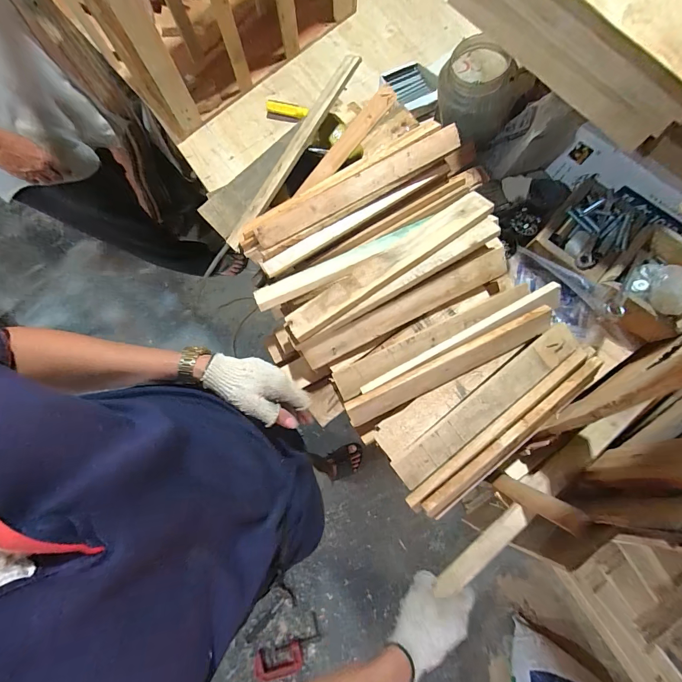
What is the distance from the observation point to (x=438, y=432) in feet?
1.69

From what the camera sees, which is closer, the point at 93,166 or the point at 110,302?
the point at 93,166

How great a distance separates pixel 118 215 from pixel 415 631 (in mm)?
1180

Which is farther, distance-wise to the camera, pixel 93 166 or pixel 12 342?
pixel 93 166

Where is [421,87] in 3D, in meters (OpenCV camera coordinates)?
(0.167, -0.526, 0.683)

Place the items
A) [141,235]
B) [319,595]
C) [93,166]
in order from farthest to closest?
[319,595] → [141,235] → [93,166]

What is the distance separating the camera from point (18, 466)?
0.20 m

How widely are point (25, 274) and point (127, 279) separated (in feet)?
1.42

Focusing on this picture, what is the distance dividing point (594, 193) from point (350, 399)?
1.883 feet

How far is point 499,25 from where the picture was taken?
485mm

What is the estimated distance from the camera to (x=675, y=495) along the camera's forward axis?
374mm

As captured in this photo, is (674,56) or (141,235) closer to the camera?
(674,56)

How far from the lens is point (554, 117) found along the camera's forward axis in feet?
1.70

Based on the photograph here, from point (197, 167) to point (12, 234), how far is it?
54.36 inches

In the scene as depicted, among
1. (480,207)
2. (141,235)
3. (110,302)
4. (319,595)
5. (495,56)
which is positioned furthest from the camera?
(110,302)

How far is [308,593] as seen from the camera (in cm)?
118.9

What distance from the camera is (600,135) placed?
0.54 metres

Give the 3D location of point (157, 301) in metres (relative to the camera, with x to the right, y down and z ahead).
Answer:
(-0.788, -0.168, 1.413)

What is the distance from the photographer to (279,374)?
1.479 feet

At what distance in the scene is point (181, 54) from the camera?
0.77 metres

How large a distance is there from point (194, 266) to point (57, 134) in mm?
524

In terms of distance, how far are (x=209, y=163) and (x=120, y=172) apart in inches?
19.35

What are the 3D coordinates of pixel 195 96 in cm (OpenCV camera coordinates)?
(-32.1, -54.0, 72.7)
